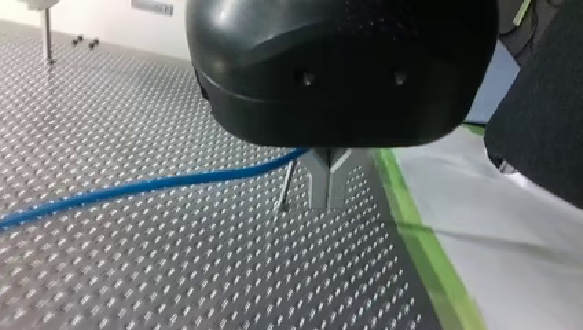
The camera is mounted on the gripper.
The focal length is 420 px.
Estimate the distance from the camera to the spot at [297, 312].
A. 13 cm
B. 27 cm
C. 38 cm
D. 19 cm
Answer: C. 38 cm
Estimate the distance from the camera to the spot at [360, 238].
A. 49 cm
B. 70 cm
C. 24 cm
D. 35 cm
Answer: A. 49 cm
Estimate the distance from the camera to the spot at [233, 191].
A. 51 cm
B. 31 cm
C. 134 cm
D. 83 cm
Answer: A. 51 cm
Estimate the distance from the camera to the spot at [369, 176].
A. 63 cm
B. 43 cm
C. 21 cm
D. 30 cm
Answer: A. 63 cm
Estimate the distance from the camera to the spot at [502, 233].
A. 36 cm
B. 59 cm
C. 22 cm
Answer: B. 59 cm
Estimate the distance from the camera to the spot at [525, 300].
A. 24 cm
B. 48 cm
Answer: B. 48 cm
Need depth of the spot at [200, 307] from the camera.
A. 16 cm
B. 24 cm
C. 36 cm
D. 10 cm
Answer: C. 36 cm
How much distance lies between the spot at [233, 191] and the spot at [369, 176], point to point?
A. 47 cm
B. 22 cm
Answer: B. 22 cm
